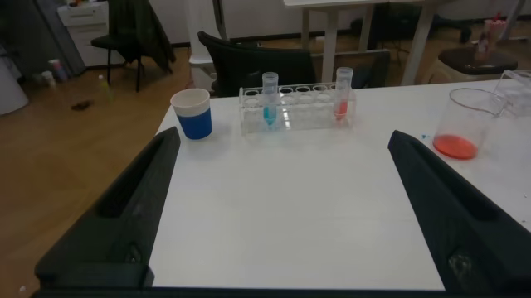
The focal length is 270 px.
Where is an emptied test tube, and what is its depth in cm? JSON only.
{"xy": [343, 74], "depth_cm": 50.7}
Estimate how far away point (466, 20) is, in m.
3.21
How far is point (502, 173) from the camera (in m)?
0.44
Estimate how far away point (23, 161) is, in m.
1.71
